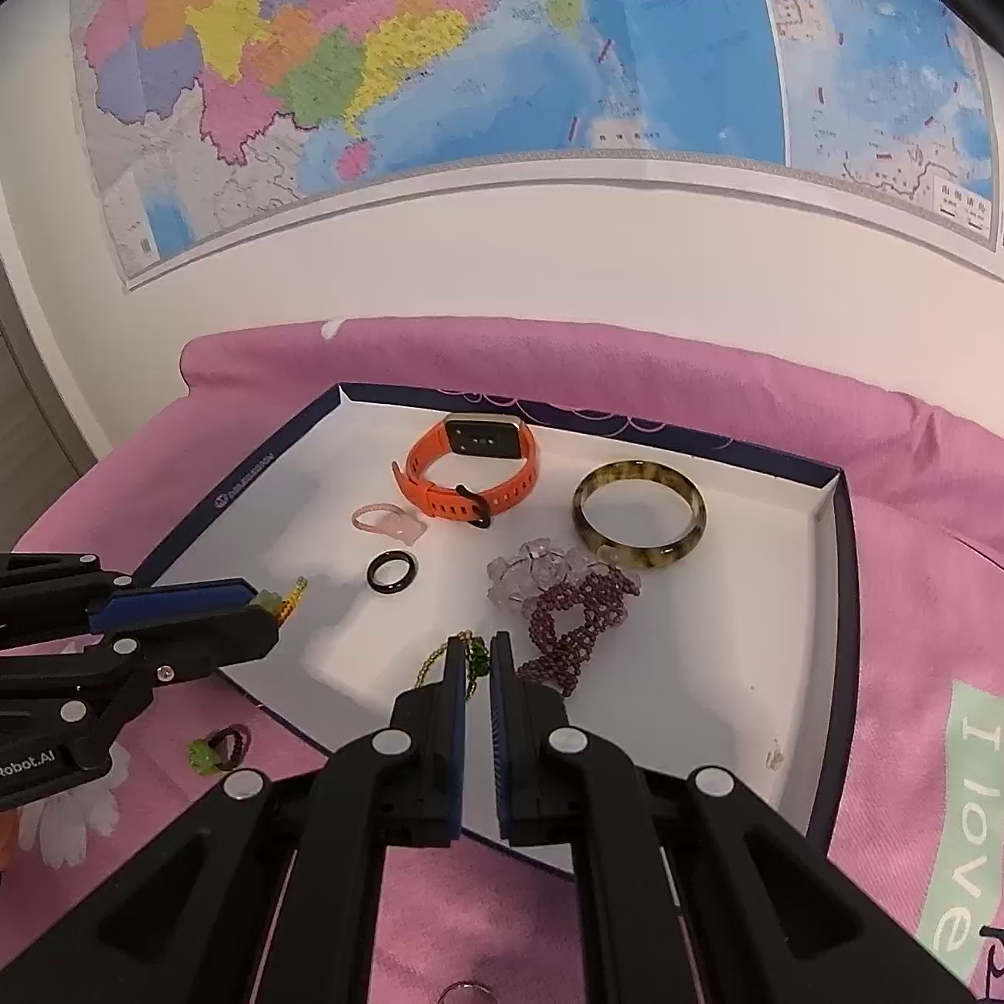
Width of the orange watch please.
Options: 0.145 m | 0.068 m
0.068 m
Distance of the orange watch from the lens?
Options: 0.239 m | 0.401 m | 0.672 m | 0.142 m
0.239 m
